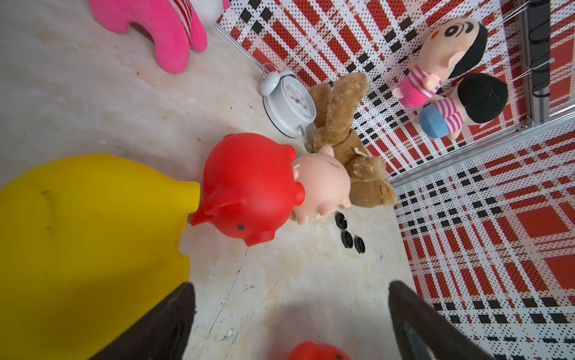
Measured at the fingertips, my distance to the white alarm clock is thirty-eight centimetres.
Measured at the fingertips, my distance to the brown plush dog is thirty-seven centimetres.
